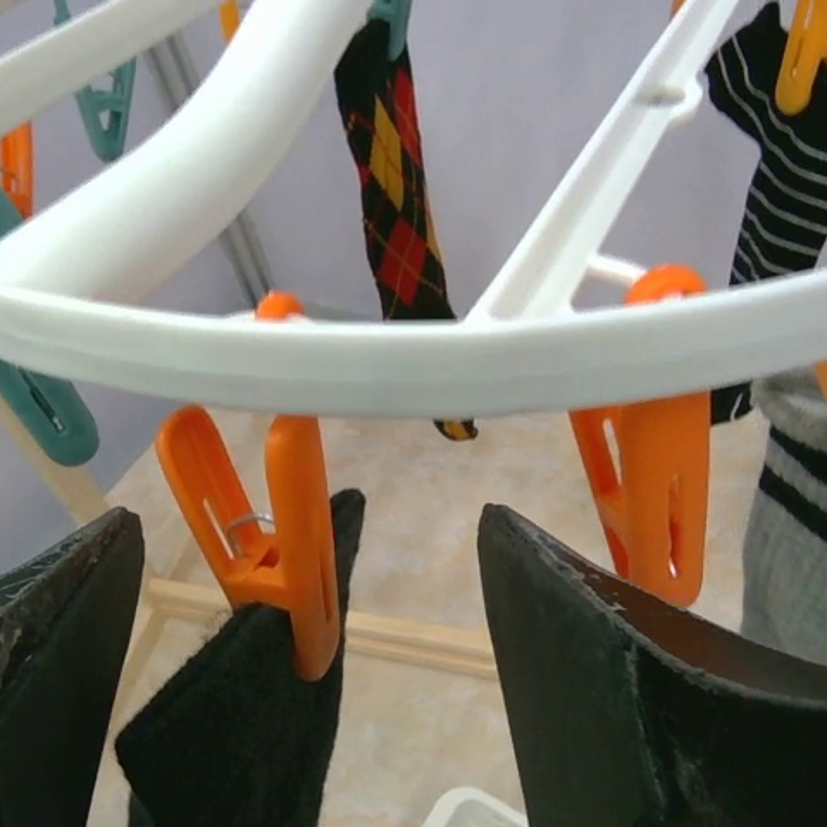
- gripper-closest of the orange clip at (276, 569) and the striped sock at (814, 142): the orange clip
